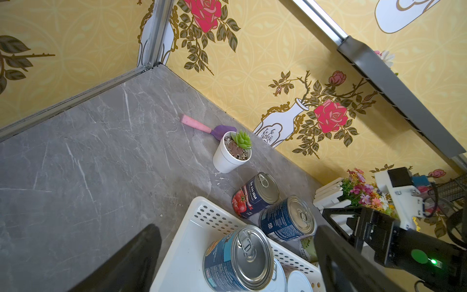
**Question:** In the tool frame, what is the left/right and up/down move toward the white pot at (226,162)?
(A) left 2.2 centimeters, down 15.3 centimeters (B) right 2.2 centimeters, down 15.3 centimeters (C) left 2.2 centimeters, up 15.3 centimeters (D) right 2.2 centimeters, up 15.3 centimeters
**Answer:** (A) left 2.2 centimeters, down 15.3 centimeters

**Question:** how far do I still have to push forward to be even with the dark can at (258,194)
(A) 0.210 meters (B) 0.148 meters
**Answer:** (A) 0.210 meters

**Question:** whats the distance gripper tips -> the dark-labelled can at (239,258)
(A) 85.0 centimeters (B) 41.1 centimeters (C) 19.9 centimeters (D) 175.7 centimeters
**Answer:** (C) 19.9 centimeters

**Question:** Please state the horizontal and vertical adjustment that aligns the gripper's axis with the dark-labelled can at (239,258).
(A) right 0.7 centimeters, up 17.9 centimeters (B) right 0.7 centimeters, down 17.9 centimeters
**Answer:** (B) right 0.7 centimeters, down 17.9 centimeters

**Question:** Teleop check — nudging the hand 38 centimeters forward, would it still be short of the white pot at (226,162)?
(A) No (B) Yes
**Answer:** (A) No

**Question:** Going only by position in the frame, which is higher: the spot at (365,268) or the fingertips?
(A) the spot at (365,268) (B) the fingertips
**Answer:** (B) the fingertips

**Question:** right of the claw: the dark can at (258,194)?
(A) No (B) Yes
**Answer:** (B) Yes

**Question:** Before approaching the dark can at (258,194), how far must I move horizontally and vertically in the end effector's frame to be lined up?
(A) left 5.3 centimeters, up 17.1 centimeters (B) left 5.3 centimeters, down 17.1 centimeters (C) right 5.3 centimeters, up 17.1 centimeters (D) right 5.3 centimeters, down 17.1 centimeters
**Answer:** (D) right 5.3 centimeters, down 17.1 centimeters

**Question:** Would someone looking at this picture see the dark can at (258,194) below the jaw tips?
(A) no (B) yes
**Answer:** (A) no

